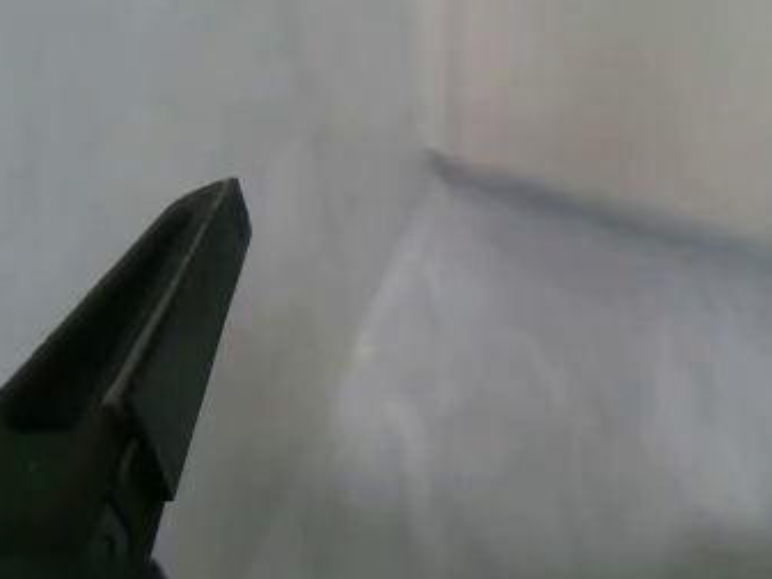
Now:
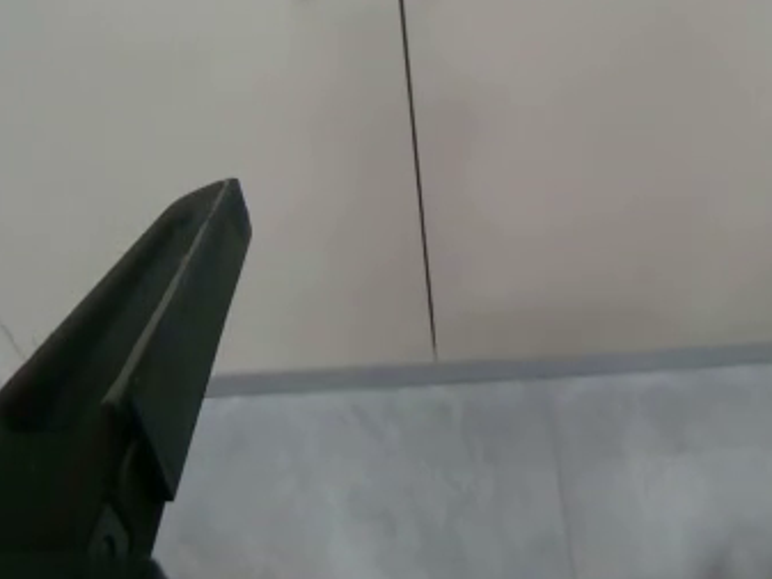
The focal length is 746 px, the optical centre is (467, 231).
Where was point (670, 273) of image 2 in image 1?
out of view
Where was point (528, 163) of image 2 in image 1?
out of view
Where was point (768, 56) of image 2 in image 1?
out of view
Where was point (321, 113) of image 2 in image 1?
out of view
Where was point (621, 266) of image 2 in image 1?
out of view
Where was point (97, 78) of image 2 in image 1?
out of view
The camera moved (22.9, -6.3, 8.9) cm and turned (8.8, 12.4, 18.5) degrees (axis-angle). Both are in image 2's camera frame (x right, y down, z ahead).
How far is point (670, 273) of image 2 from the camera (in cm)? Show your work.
In image 1: out of view, so can't triangulate
Estimated depth ≈ 67.7 cm
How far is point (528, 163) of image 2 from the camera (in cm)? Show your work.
In image 1: out of view, so can't triangulate
Estimated depth ≈ 57.7 cm
